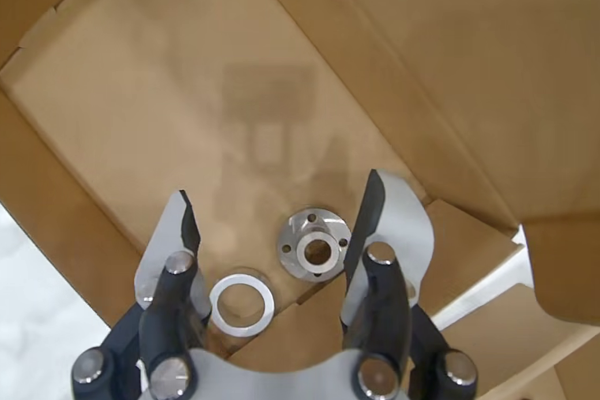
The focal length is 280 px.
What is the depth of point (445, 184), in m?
0.189
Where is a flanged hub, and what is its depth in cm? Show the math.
Position in the image: (297, 231)
Edge pixels: (303, 281), (321, 208)
Size in the image = √((321 - 303)² + (281 - 208)²) = 75 px
Actual size ≈ 6.0 cm
Depth = focal length · actual size / size in the image = 280 · 6.0 / 75 = 22.4 cm
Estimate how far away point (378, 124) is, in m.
0.213
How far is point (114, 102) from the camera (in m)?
0.213
